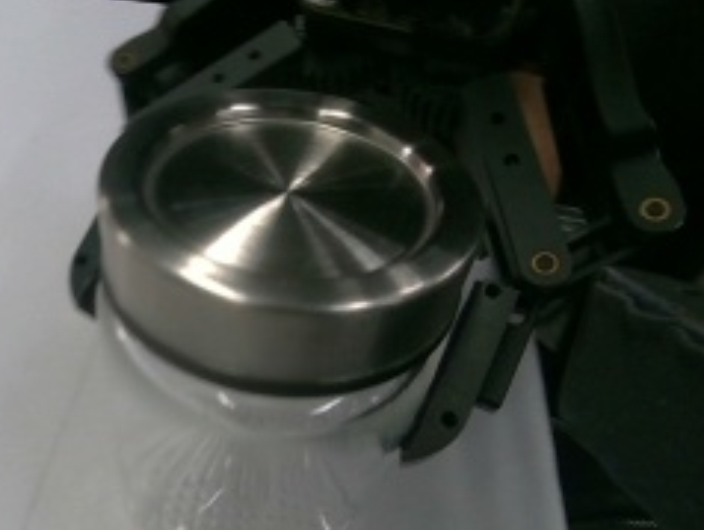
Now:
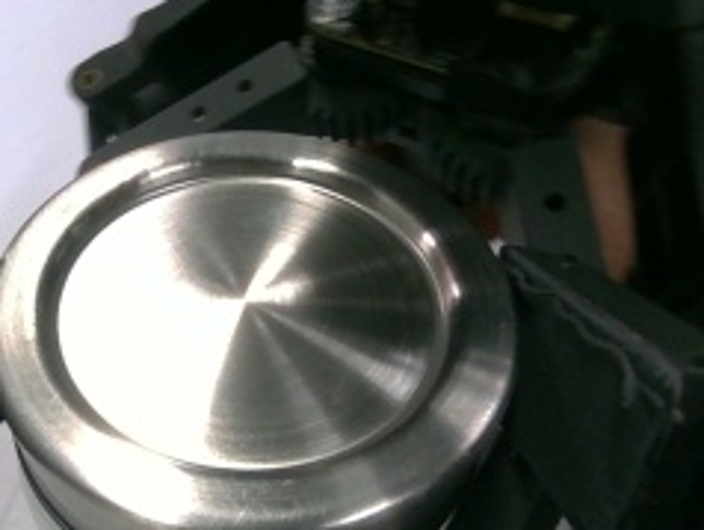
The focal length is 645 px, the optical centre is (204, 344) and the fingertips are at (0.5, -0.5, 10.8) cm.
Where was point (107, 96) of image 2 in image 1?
[139, 73]
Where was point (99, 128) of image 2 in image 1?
[131, 100]
